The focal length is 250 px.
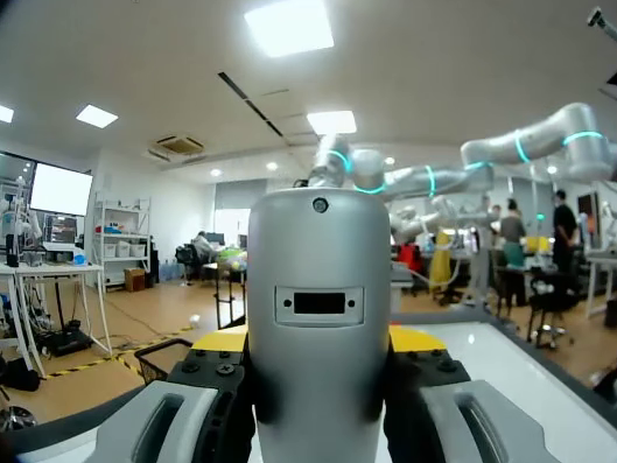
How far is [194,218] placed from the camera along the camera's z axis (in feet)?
17.72

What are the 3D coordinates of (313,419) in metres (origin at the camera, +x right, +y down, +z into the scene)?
(0.000, 0.066, 0.069)

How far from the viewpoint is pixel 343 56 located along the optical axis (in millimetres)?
1833

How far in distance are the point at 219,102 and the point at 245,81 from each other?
0.55m

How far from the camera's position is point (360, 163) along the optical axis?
65.6 cm

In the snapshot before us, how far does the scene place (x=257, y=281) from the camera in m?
0.08

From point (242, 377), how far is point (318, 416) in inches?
1.22

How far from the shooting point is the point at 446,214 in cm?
138.0

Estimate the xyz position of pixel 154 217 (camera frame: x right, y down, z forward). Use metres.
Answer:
(-3.215, -0.259, 4.435)

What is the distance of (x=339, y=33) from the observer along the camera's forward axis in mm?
1532

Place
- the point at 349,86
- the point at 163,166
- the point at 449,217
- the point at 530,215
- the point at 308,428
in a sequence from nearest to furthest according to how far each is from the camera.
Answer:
the point at 308,428, the point at 449,217, the point at 349,86, the point at 530,215, the point at 163,166

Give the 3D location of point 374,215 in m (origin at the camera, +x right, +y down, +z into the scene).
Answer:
(0.022, -0.005, 0.080)

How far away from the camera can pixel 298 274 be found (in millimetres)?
74

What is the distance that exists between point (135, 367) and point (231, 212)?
4.58 meters

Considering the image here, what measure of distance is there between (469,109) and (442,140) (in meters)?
1.00

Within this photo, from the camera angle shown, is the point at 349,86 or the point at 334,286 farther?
the point at 349,86

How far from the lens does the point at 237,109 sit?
277.3 cm

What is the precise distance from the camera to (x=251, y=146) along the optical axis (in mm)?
4058

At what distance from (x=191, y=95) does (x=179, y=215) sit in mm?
3339

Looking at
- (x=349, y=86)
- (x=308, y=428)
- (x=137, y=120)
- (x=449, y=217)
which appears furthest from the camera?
(x=137, y=120)

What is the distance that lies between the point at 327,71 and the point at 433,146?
94.65 inches

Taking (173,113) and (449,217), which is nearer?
(449,217)

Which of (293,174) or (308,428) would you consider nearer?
(308,428)
